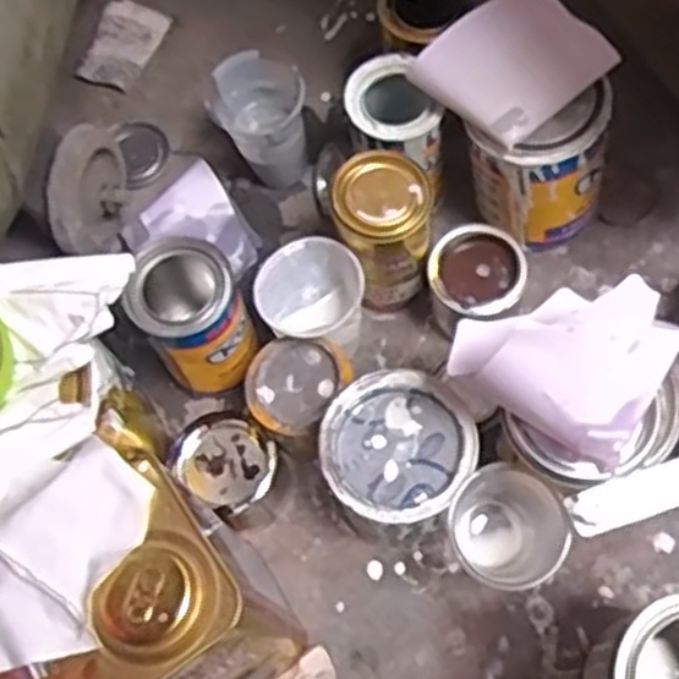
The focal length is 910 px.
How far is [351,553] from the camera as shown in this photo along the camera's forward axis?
2.262 feet

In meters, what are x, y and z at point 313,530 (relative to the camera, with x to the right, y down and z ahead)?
(-0.018, 0.144, 0.700)

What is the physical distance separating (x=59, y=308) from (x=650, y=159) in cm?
52.4

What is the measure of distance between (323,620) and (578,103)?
415mm

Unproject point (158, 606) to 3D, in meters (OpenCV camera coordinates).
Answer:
(-0.082, 0.122, 0.433)

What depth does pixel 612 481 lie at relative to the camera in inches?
21.34

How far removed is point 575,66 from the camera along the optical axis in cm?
62.1

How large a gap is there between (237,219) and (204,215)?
0.028 m

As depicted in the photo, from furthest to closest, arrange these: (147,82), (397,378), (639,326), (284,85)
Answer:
(147,82)
(284,85)
(397,378)
(639,326)

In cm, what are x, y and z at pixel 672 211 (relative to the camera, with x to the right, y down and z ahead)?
(28.7, -11.1, 76.2)

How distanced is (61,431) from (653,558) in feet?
1.395

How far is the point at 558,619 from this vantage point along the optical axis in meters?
0.651

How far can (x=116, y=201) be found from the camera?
772 mm

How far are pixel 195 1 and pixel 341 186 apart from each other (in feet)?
1.215

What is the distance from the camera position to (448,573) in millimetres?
671

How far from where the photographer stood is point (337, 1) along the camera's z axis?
0.881 m

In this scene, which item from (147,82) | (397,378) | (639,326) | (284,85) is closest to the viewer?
(639,326)

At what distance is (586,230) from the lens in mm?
759

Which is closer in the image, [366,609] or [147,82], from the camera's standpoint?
[366,609]

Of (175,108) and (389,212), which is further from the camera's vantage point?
(175,108)

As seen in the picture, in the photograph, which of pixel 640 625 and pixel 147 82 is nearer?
pixel 640 625

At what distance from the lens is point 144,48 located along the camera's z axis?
0.891 m

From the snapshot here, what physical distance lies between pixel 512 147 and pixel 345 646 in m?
0.376
